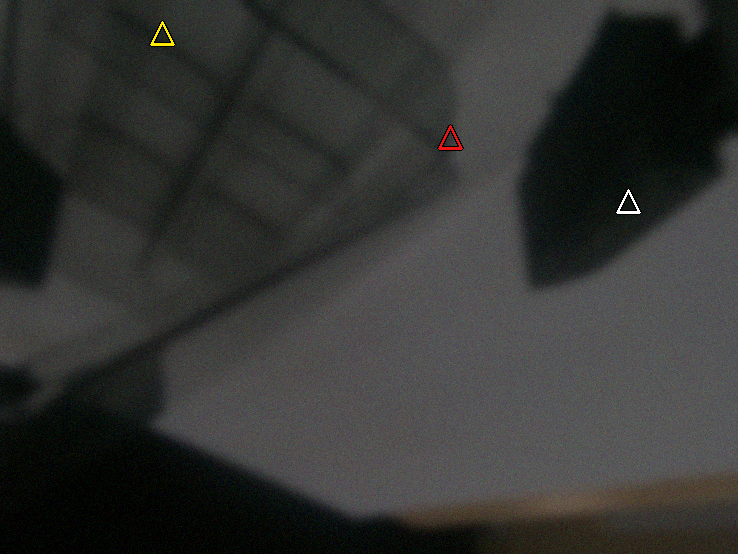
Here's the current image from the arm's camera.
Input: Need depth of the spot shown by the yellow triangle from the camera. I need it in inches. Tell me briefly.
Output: Maybe 7.0 inches.
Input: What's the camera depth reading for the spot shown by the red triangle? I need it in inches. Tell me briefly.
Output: 7.4 inches, roughly.
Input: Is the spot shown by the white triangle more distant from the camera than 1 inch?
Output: yes
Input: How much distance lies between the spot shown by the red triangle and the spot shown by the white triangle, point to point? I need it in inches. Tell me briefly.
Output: About 5.0 inches apart.
